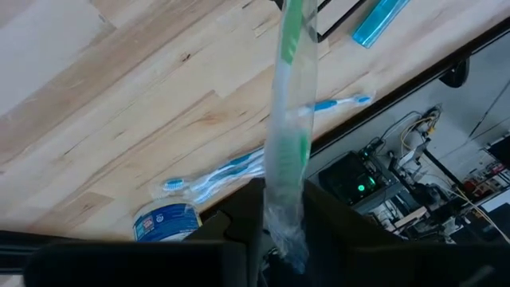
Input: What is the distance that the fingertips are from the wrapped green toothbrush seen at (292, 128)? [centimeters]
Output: It measures 2.8cm.
